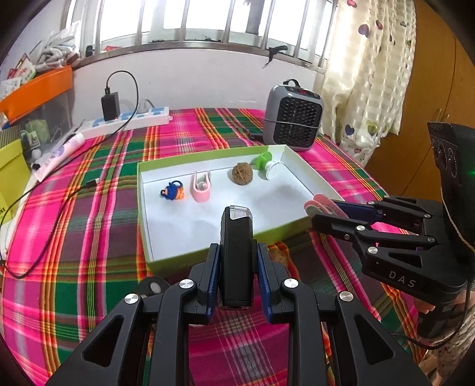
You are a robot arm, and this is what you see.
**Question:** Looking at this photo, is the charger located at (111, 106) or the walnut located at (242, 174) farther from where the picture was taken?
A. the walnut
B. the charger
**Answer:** B

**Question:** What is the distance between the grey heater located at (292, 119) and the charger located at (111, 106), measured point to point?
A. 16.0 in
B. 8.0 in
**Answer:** A

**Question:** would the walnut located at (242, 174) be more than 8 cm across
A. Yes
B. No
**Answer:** B

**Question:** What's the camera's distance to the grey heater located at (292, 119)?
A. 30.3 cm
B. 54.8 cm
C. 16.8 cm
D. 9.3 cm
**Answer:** A

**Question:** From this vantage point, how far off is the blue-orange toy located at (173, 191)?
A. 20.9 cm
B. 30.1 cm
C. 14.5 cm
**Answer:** A

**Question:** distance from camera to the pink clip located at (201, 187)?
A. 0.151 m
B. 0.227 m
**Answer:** B

